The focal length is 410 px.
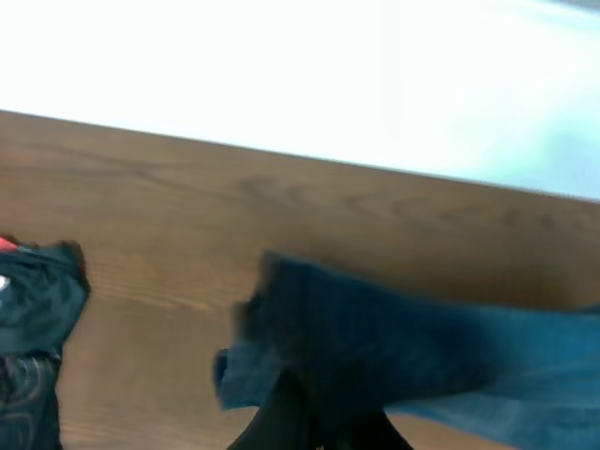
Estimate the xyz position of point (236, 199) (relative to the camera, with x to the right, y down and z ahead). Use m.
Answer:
(-0.114, -0.047, 0.751)

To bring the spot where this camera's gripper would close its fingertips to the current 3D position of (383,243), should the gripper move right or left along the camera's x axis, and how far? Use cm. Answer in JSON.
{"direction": "right", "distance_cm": 14.8}

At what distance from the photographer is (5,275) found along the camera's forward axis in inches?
22.16

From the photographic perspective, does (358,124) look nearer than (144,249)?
No

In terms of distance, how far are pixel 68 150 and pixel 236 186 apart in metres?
0.316

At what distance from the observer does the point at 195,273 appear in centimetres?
65.7

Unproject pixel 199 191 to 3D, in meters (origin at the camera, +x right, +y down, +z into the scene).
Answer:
(-0.182, -0.060, 0.750)

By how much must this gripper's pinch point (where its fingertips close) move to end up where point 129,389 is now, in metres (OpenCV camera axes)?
(-0.230, 0.184, 0.454)

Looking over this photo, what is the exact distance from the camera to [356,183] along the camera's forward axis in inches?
31.97

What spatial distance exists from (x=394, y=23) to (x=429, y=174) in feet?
1.136

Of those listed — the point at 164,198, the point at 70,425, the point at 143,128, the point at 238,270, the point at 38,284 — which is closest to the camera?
the point at 70,425

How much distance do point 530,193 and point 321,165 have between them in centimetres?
46.6

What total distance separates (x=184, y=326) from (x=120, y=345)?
8.7 cm

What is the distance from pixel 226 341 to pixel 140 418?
14.3 cm

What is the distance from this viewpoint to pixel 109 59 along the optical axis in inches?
27.36

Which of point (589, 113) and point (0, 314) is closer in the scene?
point (0, 314)

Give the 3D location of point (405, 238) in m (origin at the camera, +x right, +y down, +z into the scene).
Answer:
(0.198, 0.024, 0.749)

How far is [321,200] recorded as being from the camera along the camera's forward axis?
2.542 feet

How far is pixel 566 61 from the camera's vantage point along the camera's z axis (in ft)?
2.044

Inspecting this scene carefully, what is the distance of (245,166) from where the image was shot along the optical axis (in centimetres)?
79.8

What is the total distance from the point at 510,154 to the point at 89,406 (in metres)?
0.831

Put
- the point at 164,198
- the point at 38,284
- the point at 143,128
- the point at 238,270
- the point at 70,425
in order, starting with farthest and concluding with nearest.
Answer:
the point at 143,128 > the point at 164,198 > the point at 238,270 > the point at 38,284 > the point at 70,425

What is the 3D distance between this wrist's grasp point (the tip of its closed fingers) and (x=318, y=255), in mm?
609

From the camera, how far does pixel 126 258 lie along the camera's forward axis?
0.657m

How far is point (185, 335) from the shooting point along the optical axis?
0.598 meters

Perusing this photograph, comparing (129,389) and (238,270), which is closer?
(129,389)

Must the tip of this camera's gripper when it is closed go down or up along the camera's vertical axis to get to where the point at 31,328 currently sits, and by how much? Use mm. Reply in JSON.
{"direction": "down", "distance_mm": 101}
